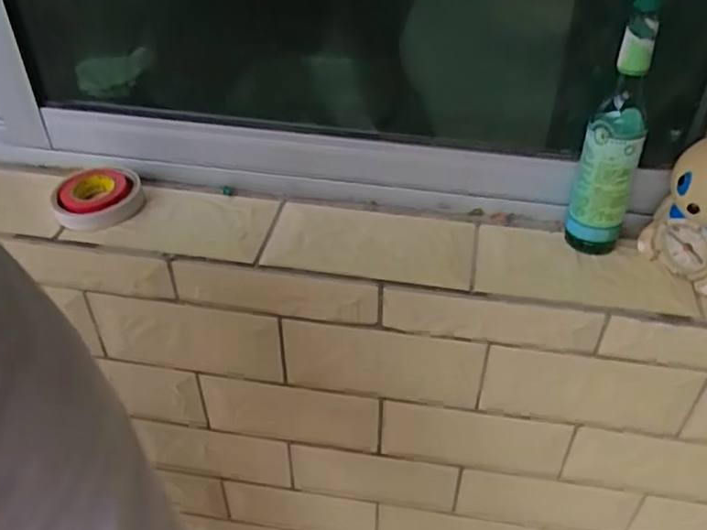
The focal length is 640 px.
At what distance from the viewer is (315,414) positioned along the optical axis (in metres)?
0.72

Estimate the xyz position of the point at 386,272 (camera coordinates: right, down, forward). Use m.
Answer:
(0.031, 0.007, 0.595)

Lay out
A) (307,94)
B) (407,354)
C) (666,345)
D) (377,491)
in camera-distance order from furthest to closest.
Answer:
1. (307,94)
2. (377,491)
3. (407,354)
4. (666,345)

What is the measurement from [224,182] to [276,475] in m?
0.37

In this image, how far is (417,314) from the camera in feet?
1.96

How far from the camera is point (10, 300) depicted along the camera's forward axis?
233 mm

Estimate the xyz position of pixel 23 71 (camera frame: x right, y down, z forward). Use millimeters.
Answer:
(-329, -193, 656)

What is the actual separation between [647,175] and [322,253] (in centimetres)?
32.4

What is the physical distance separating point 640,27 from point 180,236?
451mm

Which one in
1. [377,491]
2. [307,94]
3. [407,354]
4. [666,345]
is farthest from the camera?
[307,94]

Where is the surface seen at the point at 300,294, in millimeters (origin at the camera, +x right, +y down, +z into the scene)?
(-49, 27, 599)

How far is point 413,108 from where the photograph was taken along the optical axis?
1.32 meters

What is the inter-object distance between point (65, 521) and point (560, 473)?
1.903ft

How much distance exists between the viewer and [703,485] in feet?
2.23

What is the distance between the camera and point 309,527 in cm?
87.7

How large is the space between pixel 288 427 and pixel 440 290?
0.906 feet

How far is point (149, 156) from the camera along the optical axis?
27.63 inches

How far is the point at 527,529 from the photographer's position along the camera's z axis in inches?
31.17

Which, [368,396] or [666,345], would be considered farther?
[368,396]

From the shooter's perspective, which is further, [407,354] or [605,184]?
[407,354]

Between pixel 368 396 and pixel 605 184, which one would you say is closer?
pixel 605 184

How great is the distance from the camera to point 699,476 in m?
0.67

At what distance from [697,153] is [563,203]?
0.430ft
